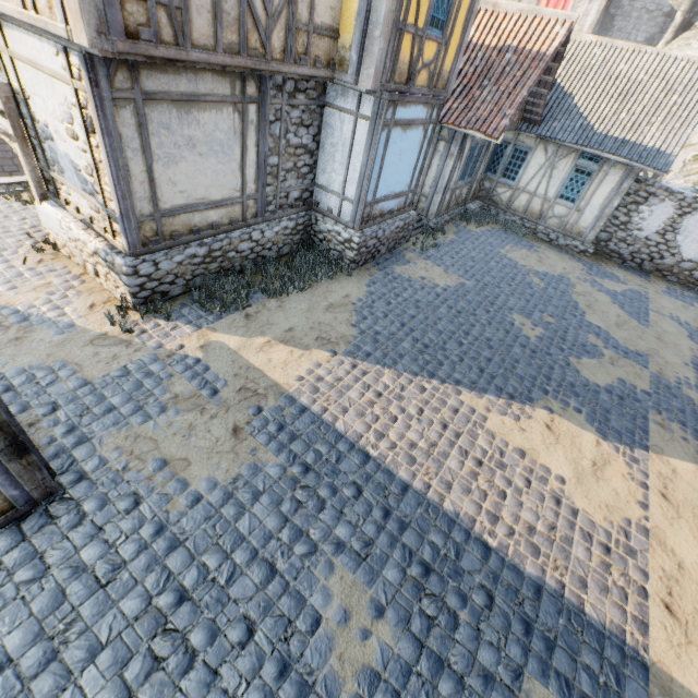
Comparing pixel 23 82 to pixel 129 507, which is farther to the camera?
pixel 23 82

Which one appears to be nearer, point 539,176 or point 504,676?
point 504,676

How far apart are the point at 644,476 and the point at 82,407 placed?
927 cm

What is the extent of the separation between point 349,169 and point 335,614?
865 centimetres

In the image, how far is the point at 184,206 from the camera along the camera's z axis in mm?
6637

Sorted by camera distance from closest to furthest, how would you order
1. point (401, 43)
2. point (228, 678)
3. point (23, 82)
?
point (228, 678) → point (23, 82) → point (401, 43)

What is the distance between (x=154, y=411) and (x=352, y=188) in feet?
22.1

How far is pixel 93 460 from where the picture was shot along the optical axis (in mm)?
4543

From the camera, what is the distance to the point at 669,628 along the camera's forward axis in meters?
4.40

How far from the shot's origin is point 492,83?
10508 millimetres

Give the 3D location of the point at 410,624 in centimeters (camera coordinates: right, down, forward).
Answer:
(69, 308, 391)

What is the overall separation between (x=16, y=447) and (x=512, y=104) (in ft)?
43.6

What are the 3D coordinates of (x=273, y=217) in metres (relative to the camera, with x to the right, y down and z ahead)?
(-1.87, -3.24, 8.59)

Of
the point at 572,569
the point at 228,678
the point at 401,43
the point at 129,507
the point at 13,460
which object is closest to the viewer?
the point at 228,678

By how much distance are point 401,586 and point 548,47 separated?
545 inches

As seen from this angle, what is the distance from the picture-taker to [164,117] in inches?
219

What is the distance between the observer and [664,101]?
11969 millimetres

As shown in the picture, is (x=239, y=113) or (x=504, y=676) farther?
(x=239, y=113)

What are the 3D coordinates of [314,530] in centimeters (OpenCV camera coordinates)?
(-44, 231, 444)

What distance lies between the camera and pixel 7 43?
18.0ft

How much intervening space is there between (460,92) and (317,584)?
13.2 m

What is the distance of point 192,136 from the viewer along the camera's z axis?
6074 mm

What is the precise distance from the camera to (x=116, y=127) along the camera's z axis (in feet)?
16.7
